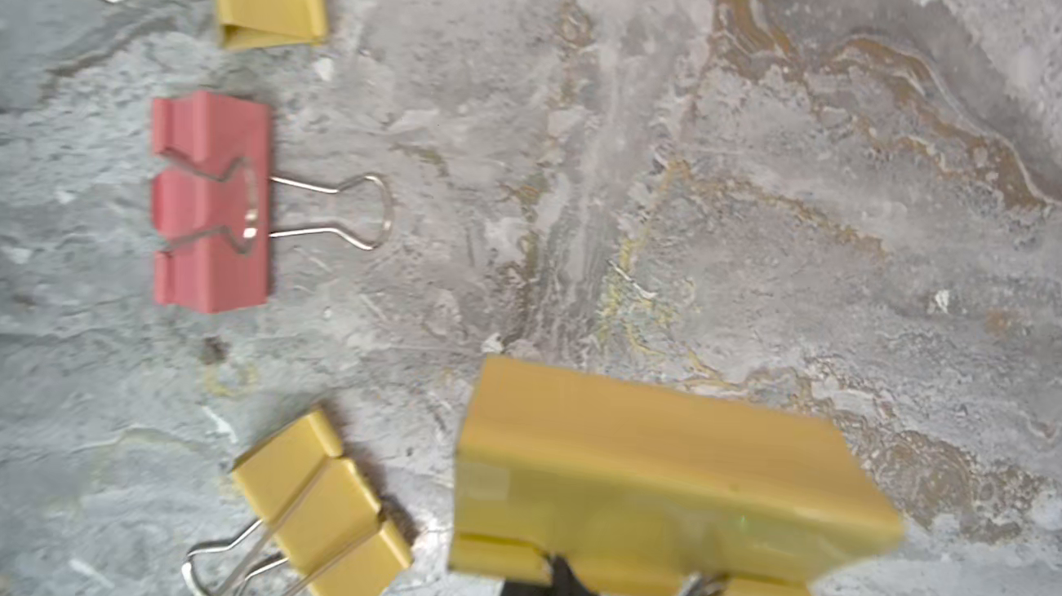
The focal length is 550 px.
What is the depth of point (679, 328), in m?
0.170
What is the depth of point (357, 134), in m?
0.156
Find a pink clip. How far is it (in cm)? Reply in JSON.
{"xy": [206, 129], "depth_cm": 13.3}
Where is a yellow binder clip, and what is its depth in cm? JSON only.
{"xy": [304, 486], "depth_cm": 14.8}
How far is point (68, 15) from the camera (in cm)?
14.6
